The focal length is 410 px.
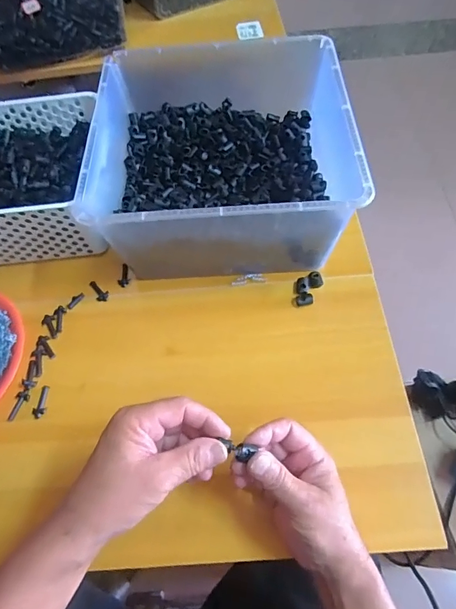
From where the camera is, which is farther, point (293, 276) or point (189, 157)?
point (189, 157)

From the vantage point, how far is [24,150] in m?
0.568

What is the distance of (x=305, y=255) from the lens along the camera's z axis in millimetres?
519

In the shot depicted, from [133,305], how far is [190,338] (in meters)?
0.089

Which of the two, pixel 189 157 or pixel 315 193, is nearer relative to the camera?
pixel 315 193

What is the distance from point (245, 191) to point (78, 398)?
1.167 ft

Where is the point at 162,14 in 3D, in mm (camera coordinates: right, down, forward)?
(-137, -609, 855)

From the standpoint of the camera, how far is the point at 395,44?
5.438 feet

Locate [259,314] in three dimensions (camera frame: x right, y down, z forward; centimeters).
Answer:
(3.8, 1.3, 49.8)

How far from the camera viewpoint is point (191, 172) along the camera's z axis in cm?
58.8

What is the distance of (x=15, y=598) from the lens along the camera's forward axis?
0.882 feet

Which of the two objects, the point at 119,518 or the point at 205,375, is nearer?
the point at 119,518

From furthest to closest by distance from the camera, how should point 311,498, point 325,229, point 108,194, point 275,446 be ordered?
1. point 108,194
2. point 325,229
3. point 275,446
4. point 311,498

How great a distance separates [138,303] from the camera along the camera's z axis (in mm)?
515

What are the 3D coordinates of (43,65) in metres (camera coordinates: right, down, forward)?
(-0.349, -0.452, 0.772)

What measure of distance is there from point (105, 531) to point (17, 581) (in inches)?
2.53

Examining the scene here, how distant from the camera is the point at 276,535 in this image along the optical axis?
37.2cm

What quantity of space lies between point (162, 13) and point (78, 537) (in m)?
0.959

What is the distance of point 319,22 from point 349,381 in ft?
6.535

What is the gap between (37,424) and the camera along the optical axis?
0.448m

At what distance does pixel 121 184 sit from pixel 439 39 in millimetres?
1771

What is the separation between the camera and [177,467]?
0.301 m

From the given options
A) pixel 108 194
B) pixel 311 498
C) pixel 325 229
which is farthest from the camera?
pixel 108 194
